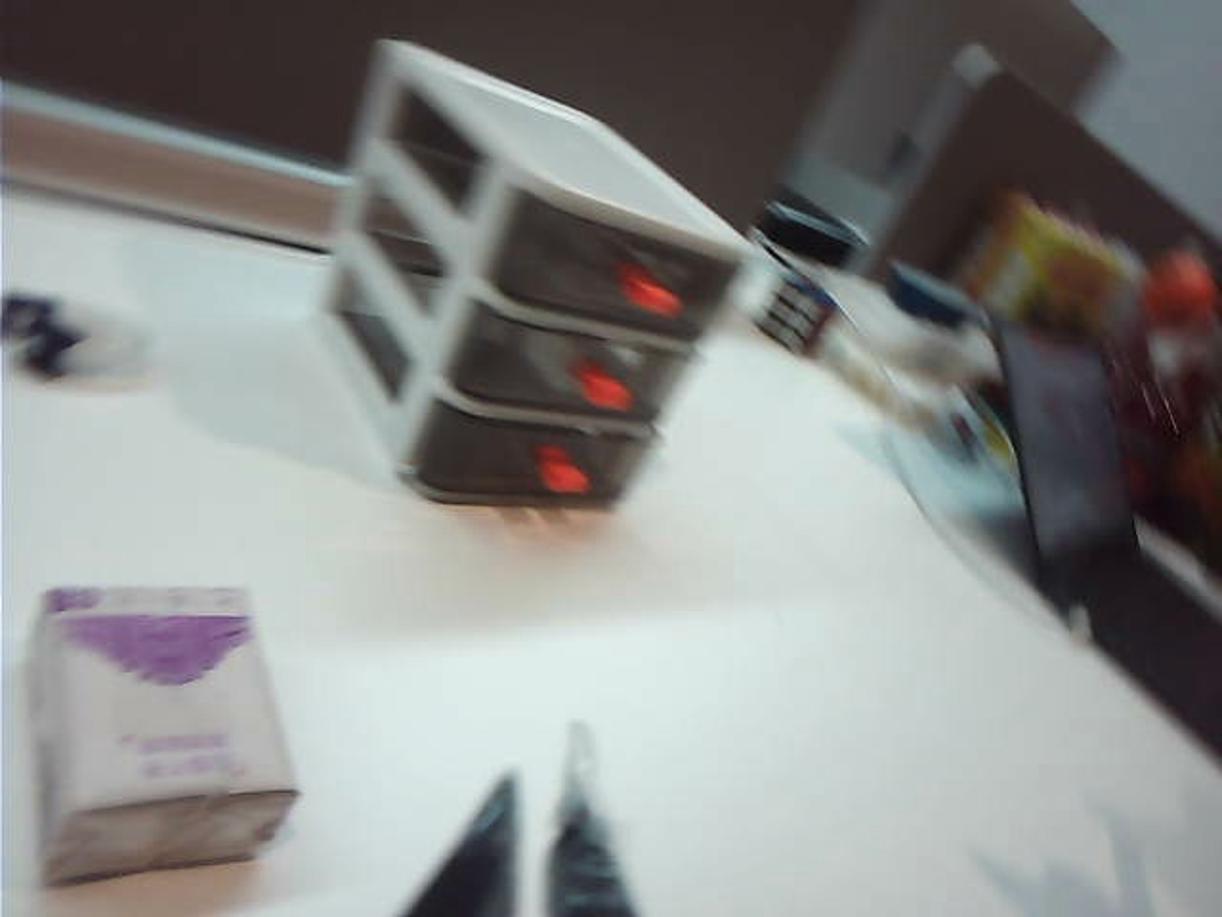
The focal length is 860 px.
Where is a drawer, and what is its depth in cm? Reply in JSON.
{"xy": [566, 262], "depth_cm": 36.7}
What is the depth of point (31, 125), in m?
0.531
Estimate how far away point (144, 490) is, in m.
0.326
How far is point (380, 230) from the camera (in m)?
0.441
